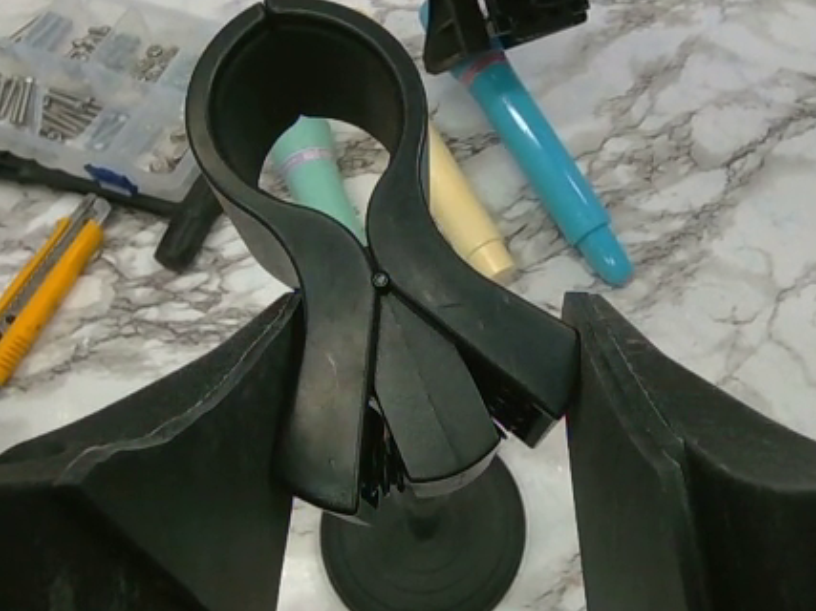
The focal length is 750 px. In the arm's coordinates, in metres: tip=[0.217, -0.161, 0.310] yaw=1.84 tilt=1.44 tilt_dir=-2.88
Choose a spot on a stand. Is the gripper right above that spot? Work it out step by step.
Stand: at (421, 573)
Spot straight below the gripper: (447, 313)
Gap right in the picture ≈ 0.004 m
Gap up in the picture ≈ -0.012 m
Picture right, in the arm's axes = (cos(yaw), sin(yaw)) = (cos(1.84), sin(1.84)) = (-0.266, 0.964)
Picture up, in the arm's axes = (-sin(yaw), cos(yaw)) = (-0.964, -0.266)
Move = gap right × picture right + gap up × picture up = 0.004 × (-0.266, 0.964) + (-0.012) × (-0.964, -0.266) = (0.011, 0.007) m
Target = tip + move = (0.217, -0.161) + (0.011, 0.007) = (0.228, -0.154) m
Distance to move = √(0.011² + 0.007²) = 0.013 m
Lined up (within 0.02 m)? 0.013 < 0.02, so yes
